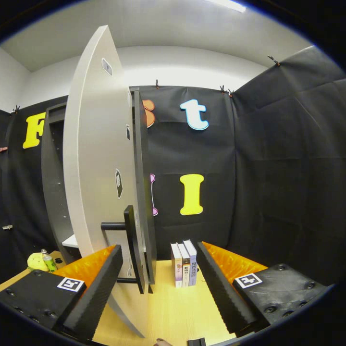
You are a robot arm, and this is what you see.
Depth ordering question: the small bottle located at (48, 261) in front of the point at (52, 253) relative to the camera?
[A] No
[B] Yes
B
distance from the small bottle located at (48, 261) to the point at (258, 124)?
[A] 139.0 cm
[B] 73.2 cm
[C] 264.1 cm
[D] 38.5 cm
A
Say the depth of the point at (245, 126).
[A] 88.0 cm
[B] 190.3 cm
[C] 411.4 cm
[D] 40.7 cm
A
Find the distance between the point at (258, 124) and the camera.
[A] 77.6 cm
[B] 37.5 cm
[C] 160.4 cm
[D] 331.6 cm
A
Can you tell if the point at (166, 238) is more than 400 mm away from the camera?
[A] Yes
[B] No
A
